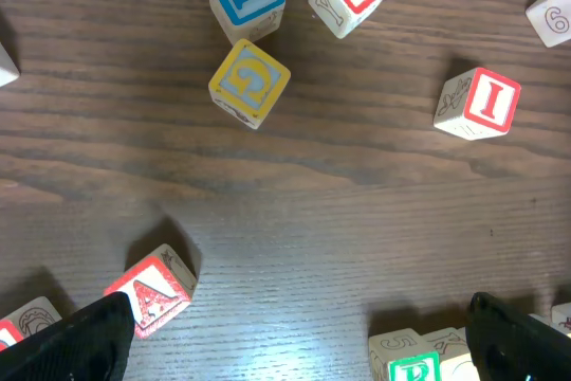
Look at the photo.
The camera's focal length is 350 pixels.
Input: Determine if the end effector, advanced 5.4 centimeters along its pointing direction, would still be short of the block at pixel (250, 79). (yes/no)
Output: Yes
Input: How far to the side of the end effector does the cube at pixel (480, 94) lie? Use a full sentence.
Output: The lateral offset of the cube at pixel (480, 94) from the gripper fingertips is 10.1 centimeters right.
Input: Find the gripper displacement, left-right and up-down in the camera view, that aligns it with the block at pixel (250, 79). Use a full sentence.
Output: Aligning the claw with the block at pixel (250, 79) in the gripper frame takes 2.2 centimeters left and 4.7 centimeters up.
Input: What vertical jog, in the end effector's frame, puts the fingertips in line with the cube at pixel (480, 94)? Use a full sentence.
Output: In the end effector frame, the vertical misalignment between the approach axis and the cube at pixel (480, 94) is 3.7 centimeters up.
